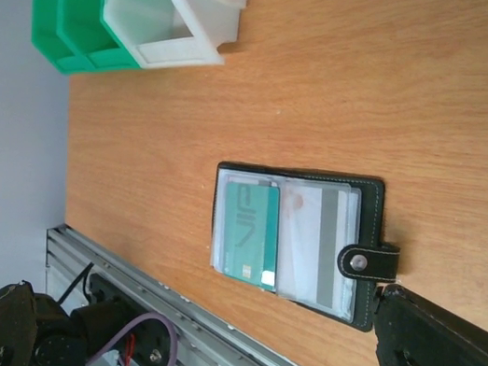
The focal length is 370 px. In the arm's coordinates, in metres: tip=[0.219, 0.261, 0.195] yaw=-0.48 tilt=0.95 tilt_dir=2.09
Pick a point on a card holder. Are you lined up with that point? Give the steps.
Card holder: at (368, 260)
Going straight down, the gripper lands at: (442, 233)
Gap right in the image ≈ -0.031 m
Gap up in the image ≈ -0.017 m
Image right, in the arm's axes = (cos(yaw), sin(yaw)) = (cos(-0.48), sin(-0.48)) = (0.887, -0.462)
Image up, in the arm's axes = (-sin(yaw), cos(yaw)) = (0.462, 0.887)
Move = gap right × image right + gap up × image up = -0.031 × (0.887, -0.462) + (-0.017) × (0.462, 0.887) = (-0.035, -0.001) m
Target = tip + move = (0.219, 0.261) + (-0.035, -0.001) = (0.184, 0.260) m
Distance to move = √((-0.035)² + (-0.001)²) = 0.035 m
Lined up (within 0.02 m)? 0.035 ≥ 0.02, so no
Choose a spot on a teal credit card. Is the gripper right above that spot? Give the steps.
Teal credit card: at (252, 204)
Going straight down, the gripper lands at: (442, 233)
Gap right in the image ≈ -0.136 m
Gap up in the image ≈ 0.010 m
Image right, in the arm's axes = (cos(yaw), sin(yaw)) = (cos(-0.48), sin(-0.48)) = (0.887, -0.462)
Image up, in the arm's axes = (-sin(yaw), cos(yaw)) = (0.462, 0.887)
Move = gap right × image right + gap up × image up = -0.136 × (0.887, -0.462) + 0.010 × (0.462, 0.887) = (-0.116, 0.072) m
Target = tip + move = (0.219, 0.261) + (-0.116, 0.072) = (0.103, 0.333) m
Distance to move = √((-0.116)² + 0.072²) = 0.137 m
Lined up (within 0.02 m)? 0.137 ≥ 0.02, so no
